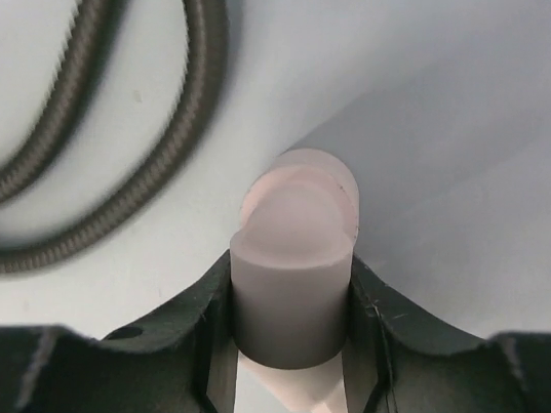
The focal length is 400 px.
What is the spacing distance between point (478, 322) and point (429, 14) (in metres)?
0.114

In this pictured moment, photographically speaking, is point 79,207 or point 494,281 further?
point 79,207

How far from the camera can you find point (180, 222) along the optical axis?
167mm

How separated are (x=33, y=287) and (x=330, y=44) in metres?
0.175

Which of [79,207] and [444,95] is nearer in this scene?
[444,95]

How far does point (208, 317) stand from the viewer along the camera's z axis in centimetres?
8.7

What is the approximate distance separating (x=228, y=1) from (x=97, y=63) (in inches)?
2.11

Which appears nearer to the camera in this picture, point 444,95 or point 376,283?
point 376,283

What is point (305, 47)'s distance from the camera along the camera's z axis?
5.25 inches

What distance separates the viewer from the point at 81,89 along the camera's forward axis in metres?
0.150

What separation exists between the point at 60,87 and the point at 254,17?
7.4 centimetres

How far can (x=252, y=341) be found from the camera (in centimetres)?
10.4

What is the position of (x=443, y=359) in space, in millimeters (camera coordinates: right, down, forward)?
(19, 17, 44)

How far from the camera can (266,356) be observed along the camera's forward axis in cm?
10.3

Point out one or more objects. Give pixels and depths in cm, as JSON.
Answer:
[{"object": "elbow", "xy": [291, 269], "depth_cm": 9.2}]

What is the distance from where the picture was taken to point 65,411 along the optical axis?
0.127 ft

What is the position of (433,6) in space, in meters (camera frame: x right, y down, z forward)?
(0.049, -0.062, 0.121)

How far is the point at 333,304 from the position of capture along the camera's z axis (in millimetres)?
101
